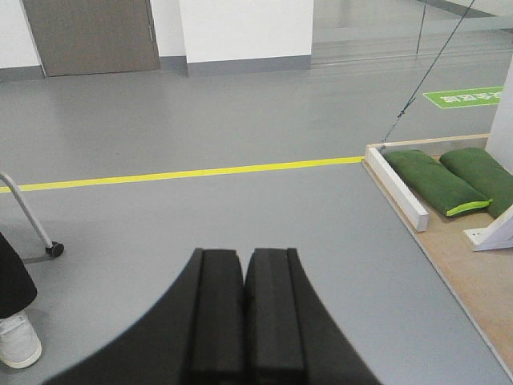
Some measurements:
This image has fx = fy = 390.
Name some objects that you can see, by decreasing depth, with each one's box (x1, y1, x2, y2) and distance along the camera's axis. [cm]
brown door: [22, 0, 160, 76], 306.2 cm
green floor sign: [423, 87, 503, 109], 249.4 cm
green sandbag: [440, 148, 513, 218], 162.0 cm
green sandbag: [384, 150, 490, 217], 145.8 cm
wooden platform: [364, 162, 513, 380], 121.3 cm
white sneaker: [0, 311, 42, 369], 106.1 cm

